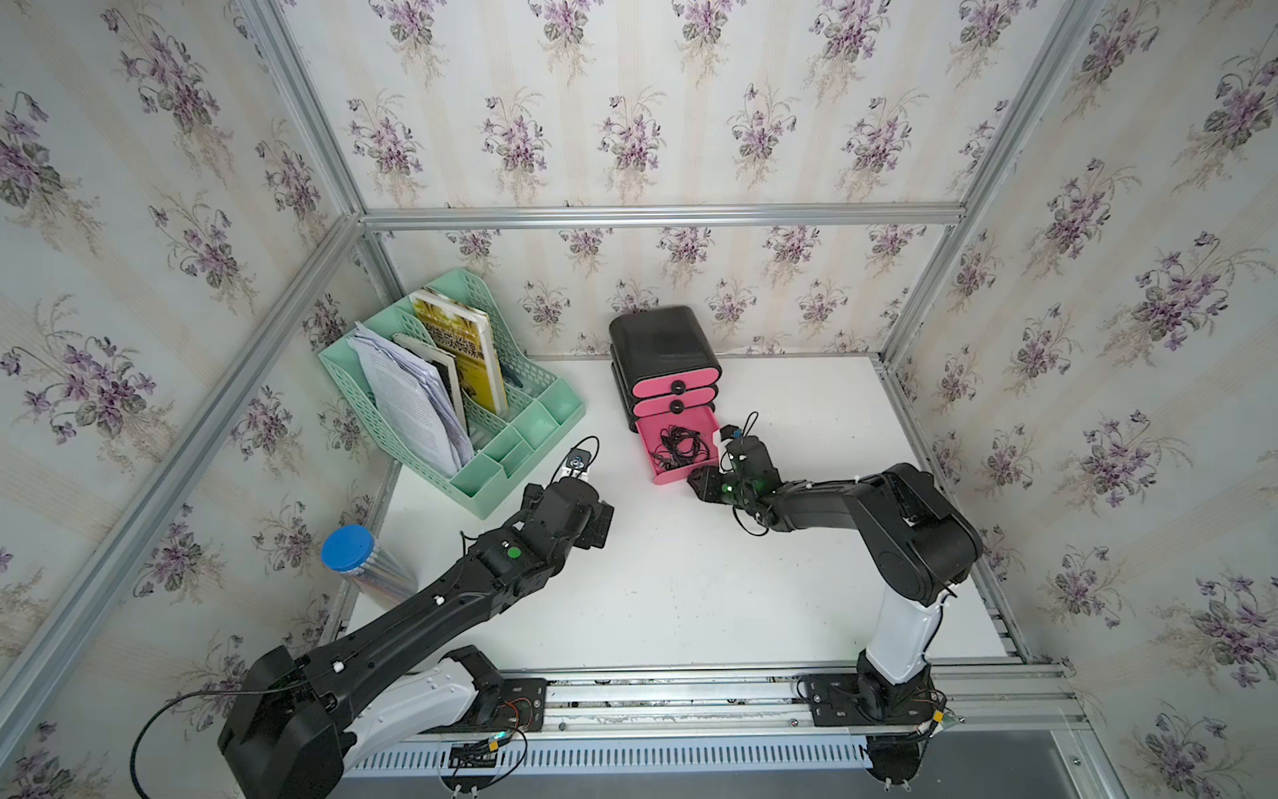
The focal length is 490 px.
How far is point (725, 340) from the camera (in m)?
1.242
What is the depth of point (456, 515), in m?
0.958
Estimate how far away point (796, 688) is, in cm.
75.5
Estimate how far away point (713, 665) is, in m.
0.800
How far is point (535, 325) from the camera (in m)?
1.196
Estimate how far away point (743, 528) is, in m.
0.857
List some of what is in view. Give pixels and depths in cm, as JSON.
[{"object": "pink middle drawer", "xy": [676, 403], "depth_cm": 101.4}, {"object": "black pink drawer cabinet", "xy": [663, 361], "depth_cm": 97.9}, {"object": "pink top drawer", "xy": [675, 383], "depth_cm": 96.9}, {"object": "green plastic file organizer", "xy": [509, 445], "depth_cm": 99.1}, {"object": "aluminium front rail", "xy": [682, 702], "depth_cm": 76.5}, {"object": "white paper stack", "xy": [438, 433], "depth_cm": 87.6}]
